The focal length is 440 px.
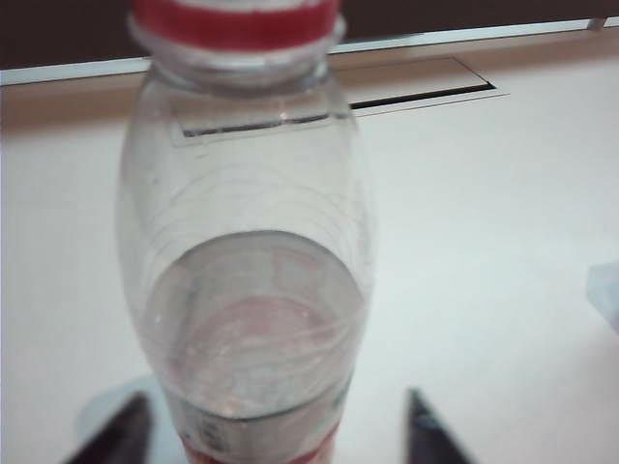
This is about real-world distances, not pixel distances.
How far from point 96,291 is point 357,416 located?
182 millimetres

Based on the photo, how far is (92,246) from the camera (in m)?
0.312

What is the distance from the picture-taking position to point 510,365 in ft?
0.884

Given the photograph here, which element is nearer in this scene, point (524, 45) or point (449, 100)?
point (449, 100)

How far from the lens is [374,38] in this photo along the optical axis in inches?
22.82

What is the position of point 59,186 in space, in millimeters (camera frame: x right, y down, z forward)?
(-208, -38, 355)

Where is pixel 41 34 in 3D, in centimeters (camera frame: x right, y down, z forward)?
(-27.8, -20.0, 44.1)

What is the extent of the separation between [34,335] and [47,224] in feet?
0.320

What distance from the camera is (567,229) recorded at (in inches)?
14.26

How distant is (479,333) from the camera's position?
284 mm

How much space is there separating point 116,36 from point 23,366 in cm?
36.4

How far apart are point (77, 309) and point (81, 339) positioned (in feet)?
0.075

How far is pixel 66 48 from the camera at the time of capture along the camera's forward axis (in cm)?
46.1

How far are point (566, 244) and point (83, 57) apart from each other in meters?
0.504

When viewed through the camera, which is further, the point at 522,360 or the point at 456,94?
the point at 456,94

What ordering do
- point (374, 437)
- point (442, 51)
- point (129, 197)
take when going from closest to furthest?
point (374, 437) < point (129, 197) < point (442, 51)

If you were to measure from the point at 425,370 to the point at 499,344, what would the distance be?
0.055m

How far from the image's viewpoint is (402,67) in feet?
1.847

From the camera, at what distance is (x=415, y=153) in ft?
1.396

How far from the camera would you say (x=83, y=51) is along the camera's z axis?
1.535ft

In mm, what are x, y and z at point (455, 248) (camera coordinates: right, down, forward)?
(105, 12, 337)

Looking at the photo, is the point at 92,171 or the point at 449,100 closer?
the point at 92,171

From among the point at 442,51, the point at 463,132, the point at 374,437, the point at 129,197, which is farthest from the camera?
the point at 442,51
